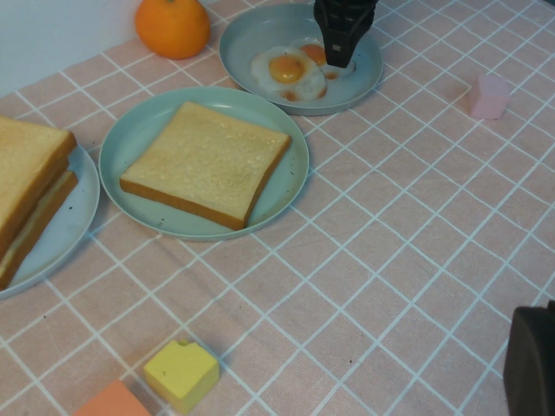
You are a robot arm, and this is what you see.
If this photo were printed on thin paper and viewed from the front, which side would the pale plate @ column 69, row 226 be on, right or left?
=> left
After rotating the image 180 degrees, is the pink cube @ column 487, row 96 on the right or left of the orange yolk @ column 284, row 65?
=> left
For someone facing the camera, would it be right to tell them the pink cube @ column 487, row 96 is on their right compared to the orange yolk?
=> no
